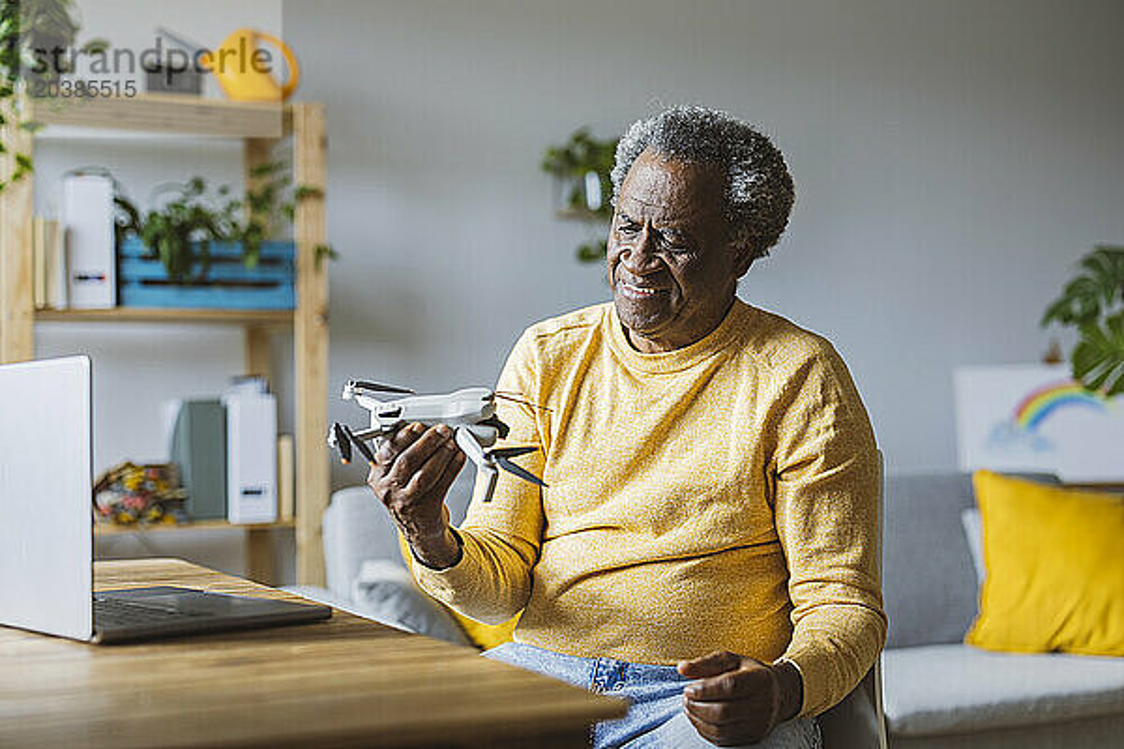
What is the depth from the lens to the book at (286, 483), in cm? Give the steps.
Edge pixels: (286, 434), (286, 521)
Real size parallel to the image plane ~ 19.7 cm
Size in the image = 521 - 434 = 87 px
Focal length ~ 1350 px
Depth = focal length * real size / size in the image = 1350 * 19.7 / 87 = 305.7 cm
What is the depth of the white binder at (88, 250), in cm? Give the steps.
Edge pixels: (86, 173), (90, 309)
Real size parallel to the image plane ~ 28.9 cm
Size in the image = sqrt((90 - 86)**2 + (309 - 173)**2) = 136 px
Depth = focal length * real size / size in the image = 1350 * 28.9 / 136 = 286.9 cm
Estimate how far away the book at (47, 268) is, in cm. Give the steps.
Edge pixels: (49, 218), (50, 308)
Real size parallel to the image plane ~ 19.0 cm
Size in the image = sqrt((50 - 49)**2 + (308 - 218)**2) = 90 px
Depth = focal length * real size / size in the image = 1350 * 19.0 / 90 = 285.0 cm
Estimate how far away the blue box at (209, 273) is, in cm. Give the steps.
Edge pixels: (117, 271), (295, 276)
Real size parallel to the image plane ~ 39.5 cm
Size in the image = sqrt((295 - 117)**2 + (276 - 271)**2) = 178 px
Depth = focal length * real size / size in the image = 1350 * 39.5 / 178 = 299.6 cm
